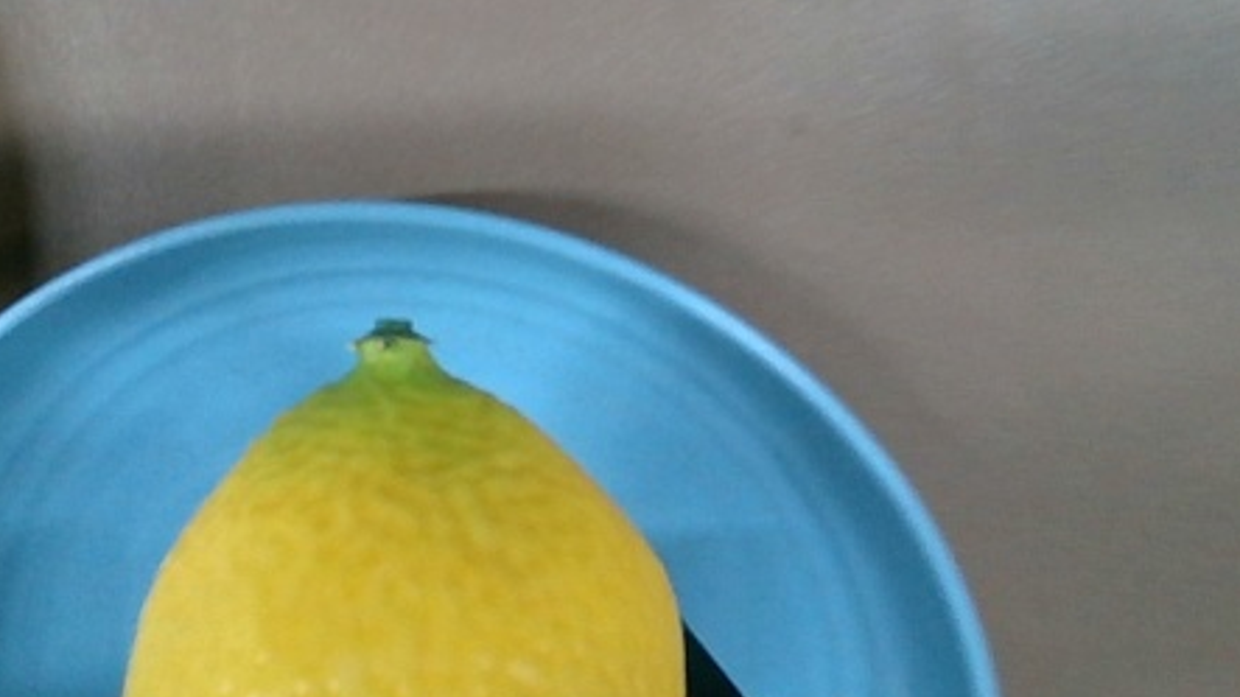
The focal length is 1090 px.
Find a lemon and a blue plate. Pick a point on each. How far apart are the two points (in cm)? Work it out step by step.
Lemon: at (404, 659), depth ≈ 9.2 cm
Blue plate: at (799, 491), depth ≈ 17.2 cm
Difference in the image plane ≈ 5.4 cm
Depth difference = 17.2 - 9.2 = 8.0 cm
Total distance = sqrt(difference in the image plane^2 + depth difference^2) = sqrt(5.4^2 + 8.0^2) = 9.7 cm
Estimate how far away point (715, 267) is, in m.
0.184
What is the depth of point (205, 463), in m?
0.186
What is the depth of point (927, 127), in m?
0.178
